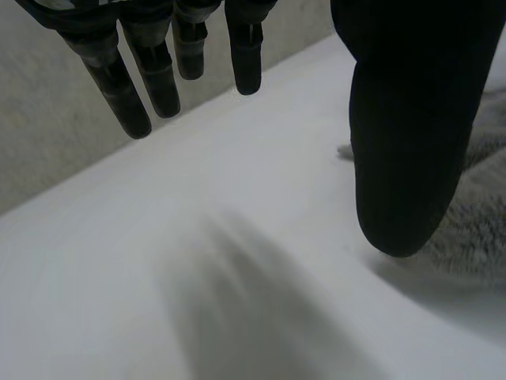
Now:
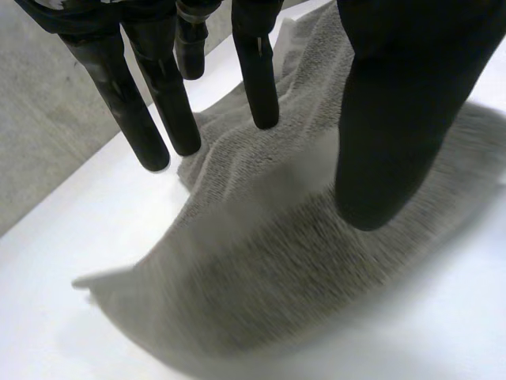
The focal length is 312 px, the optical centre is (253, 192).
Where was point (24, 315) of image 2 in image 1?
[96, 237]
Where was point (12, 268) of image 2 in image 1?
[99, 191]
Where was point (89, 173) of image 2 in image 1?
[184, 126]
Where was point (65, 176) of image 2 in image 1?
[163, 122]
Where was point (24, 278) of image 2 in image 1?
[105, 203]
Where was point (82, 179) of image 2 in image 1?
[176, 129]
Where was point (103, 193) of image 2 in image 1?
[191, 149]
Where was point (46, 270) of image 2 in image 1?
[123, 203]
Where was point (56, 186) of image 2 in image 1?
[153, 129]
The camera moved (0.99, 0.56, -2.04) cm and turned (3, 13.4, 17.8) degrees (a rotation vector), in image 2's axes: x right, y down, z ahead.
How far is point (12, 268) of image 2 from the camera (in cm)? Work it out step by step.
Same point in image 1: (99, 191)
Lens distortion: small
Corrected for the turn = (99, 191) rotated by (-3, -13.4, -17.8) degrees = (6, 276)
Disparity in y = 276 - 268 = 8 px, too small to triangulate
Estimated depth ≈ 46.9 cm
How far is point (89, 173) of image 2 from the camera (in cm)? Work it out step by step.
Same point in image 1: (184, 126)
Lens distortion: small
Corrected for the turn = (184, 126) rotated by (-3, -13.4, -17.8) degrees = (87, 176)
Disparity in y = 176 - 173 = 3 px, too small to triangulate
Estimated depth ≈ 63.0 cm
